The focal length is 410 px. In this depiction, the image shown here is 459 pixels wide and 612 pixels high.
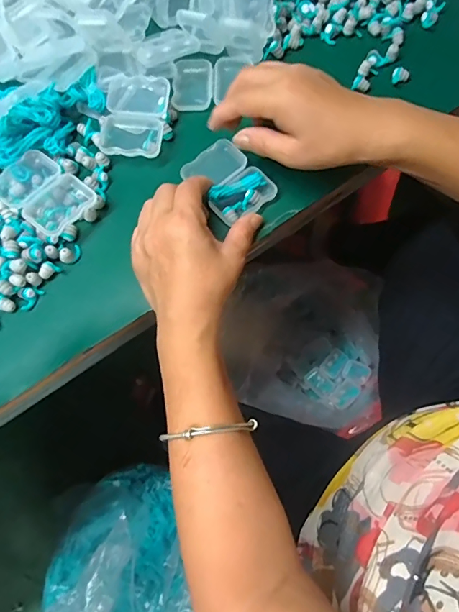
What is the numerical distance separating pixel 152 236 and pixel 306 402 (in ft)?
1.787

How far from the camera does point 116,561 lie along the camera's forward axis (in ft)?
2.065

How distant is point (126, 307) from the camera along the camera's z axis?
0.353 m

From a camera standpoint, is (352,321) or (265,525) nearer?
(265,525)

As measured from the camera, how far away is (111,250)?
1.227 feet

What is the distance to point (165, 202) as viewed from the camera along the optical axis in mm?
328

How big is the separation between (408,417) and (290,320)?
42.7cm

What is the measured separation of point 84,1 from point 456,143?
0.360 metres

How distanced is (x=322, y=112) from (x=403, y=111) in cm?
6.3

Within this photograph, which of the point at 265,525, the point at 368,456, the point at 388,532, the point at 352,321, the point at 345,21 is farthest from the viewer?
the point at 352,321

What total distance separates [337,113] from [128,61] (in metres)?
0.232

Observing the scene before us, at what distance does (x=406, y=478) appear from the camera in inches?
12.44

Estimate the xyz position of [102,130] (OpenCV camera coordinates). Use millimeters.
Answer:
(-116, -160, 391)

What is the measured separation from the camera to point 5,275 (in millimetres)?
343

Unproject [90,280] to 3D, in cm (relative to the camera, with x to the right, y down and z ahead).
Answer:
(-12.1, -2.2, 36.6)

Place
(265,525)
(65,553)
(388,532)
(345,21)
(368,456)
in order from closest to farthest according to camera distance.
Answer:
(265,525) → (388,532) → (368,456) → (345,21) → (65,553)

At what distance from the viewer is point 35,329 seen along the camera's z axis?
0.349m

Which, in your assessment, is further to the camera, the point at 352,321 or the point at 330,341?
the point at 330,341

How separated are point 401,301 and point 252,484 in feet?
1.317

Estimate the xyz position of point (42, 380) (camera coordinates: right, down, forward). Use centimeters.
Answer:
(-15.1, 6.0, 33.5)

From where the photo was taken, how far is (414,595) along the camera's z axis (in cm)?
21.4

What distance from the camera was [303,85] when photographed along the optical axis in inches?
12.05

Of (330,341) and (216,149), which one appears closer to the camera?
(216,149)
